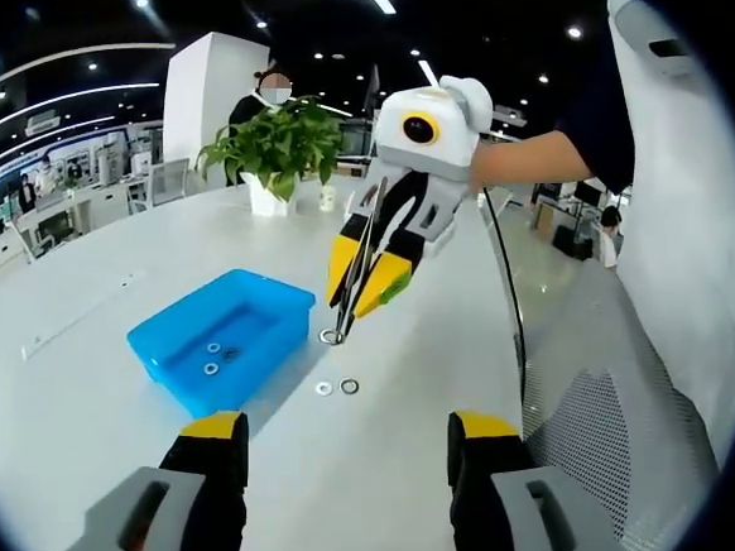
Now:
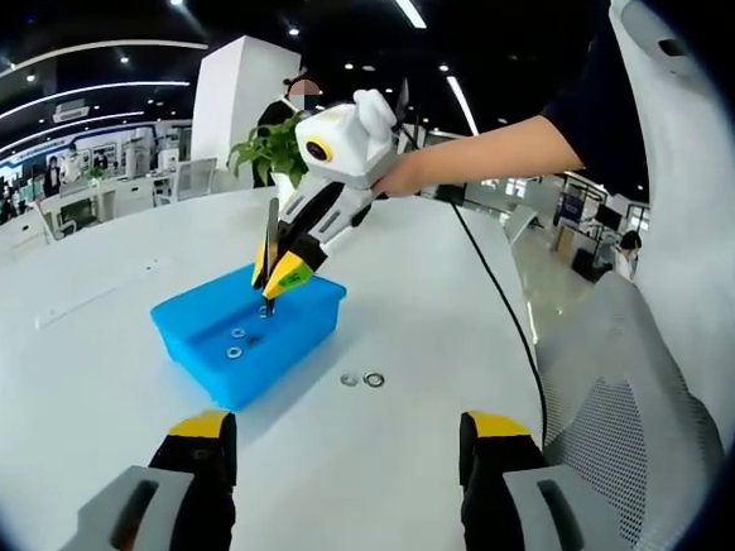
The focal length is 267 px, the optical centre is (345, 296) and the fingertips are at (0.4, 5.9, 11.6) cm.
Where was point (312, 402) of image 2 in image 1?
[290, 414]
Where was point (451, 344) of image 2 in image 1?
[430, 343]
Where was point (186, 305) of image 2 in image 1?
[162, 323]
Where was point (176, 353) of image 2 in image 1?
[156, 373]
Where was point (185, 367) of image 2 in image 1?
[165, 386]
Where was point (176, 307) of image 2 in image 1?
[153, 327]
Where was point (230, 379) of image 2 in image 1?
[209, 397]
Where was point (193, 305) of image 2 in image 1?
[170, 322]
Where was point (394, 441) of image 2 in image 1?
[373, 448]
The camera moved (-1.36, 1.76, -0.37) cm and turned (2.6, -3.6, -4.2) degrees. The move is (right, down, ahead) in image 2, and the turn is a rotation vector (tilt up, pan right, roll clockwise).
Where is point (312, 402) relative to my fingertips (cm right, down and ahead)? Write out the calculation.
Same point in image 1: (290, 414)
Lens distortion: too large to triangulate
Depth by eye ~ 21.0 cm
Right of the camera ~ -2.8 cm
Down from the camera ~ 8.9 cm
Offset = (right, down, depth) - fingertips = (-2.8, 8.9, 21.0) - (0.4, 5.9, 11.6) = (-3.2, 3.0, 9.4) cm
Would the fingertips close on that exact spot? no
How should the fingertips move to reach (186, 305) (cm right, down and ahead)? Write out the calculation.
Same point in image 1: (162, 323)
Lens distortion: too large to triangulate
Depth by eye ~ 23.6 cm
Right of the camera ~ -16.2 cm
Down from the camera ~ 0.9 cm
Offset = (right, down, depth) - fingertips = (-16.2, 0.9, 23.6) - (0.4, 5.9, 11.6) = (-16.6, -5.0, 12.0) cm
Would the fingertips close on that exact spot? no
